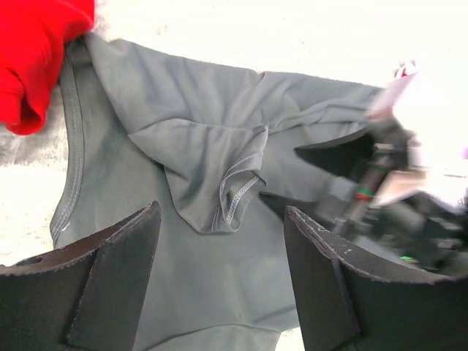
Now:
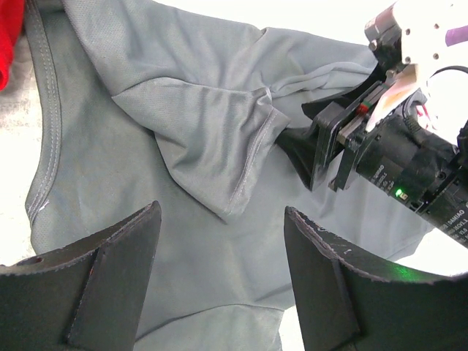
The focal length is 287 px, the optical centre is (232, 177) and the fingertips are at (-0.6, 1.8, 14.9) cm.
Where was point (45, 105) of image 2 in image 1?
[71, 141]
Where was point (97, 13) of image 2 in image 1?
[119, 66]
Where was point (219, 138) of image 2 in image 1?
[218, 171]
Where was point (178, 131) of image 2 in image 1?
[183, 165]
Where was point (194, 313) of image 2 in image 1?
[195, 331]
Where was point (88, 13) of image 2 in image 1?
[111, 66]
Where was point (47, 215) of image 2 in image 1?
[67, 235]
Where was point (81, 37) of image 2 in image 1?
[104, 86]
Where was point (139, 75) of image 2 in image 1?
[152, 117]
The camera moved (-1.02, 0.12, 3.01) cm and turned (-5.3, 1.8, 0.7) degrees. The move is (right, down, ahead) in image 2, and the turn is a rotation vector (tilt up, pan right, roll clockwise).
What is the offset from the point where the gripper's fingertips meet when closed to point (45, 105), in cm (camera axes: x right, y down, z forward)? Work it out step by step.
In image 1: (71, 141)
Lens distortion: small
Corrected for the turn = (71, 141) rotated by (5.3, -1.8, -0.7) degrees = (56, 115)
Disparity in x = 56 − 45 = 11 px
Pixels from centre = 56 − 232 = -176 px
Depth = (focal length × move right − pixels from centre × move ahead) ÷ disparity = (287 × (-1.02) − (-176) × 3.01) ÷ 11 = (-292.74 − (-529.76)) ÷ 11 = 237.02 ÷ 11 = 21.5 cm
Right of the camera ≈ -14.2 cm
Down from the camera ≈ -5.4 cm
From the fingertips = (right, down, depth) − fingertips = (-14.2, -5.4, 21.5) − (-0.6, 1.8, 14.9) = (-13.6, -7.2, 6.6) cm
Between the fingers? no
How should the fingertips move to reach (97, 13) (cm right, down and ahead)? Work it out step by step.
In image 1: (119, 66)
Lens distortion: small
Corrected for the turn = (119, 66) rotated by (5.3, -1.8, -0.7) degrees = (102, 34)
Disparity in y = 34 − 13 = 21 px
Pixels from centre = 34 − 177 = -143 px
Depth = (focal length × move down − pixels from centre × move ahead) ÷ disparity = (287 × 0.12 − (-143) × 3.01) ÷ 21 = (34.44 − (-430.43)) ÷ 21 = 464.87 ÷ 21 = 22.1 cm
Right of the camera ≈ -10.6 cm
Down from the camera ≈ -12.8 cm
From the fingertips = (right, down, depth) − fingertips = (-10.6, -12.8, 22.1) − (-0.6, 1.8, 14.9) = (-10.0, -14.6, 7.2) cm
Between the fingers? no
